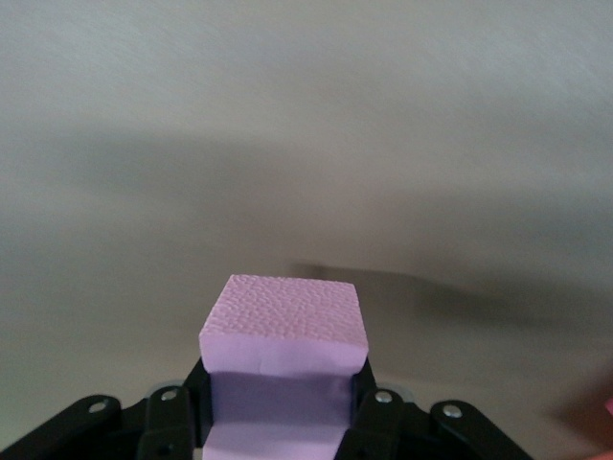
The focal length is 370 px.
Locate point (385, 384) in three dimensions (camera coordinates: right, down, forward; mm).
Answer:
(50, 99, 244)

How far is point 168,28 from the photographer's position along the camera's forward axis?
19.4 cm

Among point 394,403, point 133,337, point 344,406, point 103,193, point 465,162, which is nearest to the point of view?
point 394,403

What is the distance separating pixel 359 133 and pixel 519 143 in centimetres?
8.4

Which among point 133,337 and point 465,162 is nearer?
point 465,162

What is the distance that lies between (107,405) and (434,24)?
209mm

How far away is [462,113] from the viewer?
193 mm

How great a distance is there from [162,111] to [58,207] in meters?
0.093

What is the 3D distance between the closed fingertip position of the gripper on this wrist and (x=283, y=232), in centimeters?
8.5

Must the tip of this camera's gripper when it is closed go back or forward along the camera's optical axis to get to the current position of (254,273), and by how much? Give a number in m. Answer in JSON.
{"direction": "forward", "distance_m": 0.066}

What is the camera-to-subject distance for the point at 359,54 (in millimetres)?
189

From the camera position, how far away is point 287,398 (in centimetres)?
13.3

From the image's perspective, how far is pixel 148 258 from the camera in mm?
235

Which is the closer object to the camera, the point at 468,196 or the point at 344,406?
the point at 344,406

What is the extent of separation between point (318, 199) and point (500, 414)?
0.614 ft

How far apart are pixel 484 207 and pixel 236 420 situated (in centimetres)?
16.5

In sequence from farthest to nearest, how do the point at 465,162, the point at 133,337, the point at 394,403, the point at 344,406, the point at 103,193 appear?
the point at 133,337, the point at 103,193, the point at 465,162, the point at 344,406, the point at 394,403

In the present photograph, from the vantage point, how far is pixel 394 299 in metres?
0.226

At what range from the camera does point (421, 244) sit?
21.5cm

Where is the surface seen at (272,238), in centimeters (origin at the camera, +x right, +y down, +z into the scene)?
(-2.2, 0.2, 22.3)

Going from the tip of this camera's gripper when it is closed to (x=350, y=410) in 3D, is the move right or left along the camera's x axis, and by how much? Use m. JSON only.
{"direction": "right", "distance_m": 0.025}

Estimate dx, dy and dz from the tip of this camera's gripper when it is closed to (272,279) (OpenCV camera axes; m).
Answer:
(-0.007, -0.041, 0.007)

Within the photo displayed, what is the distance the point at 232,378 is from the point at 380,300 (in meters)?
0.121

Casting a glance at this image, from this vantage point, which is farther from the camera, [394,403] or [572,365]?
[572,365]

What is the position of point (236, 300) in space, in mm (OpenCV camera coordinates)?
(-30, 27, 150)

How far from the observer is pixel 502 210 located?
8.07 inches

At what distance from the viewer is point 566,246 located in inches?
8.17
